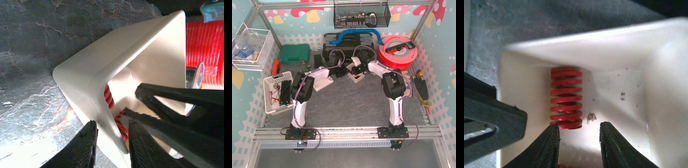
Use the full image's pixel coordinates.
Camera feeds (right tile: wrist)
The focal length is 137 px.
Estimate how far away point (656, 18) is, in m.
0.131
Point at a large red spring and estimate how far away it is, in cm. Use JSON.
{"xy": [566, 98], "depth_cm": 12.1}
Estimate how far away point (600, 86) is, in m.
0.137
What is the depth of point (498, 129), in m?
0.070
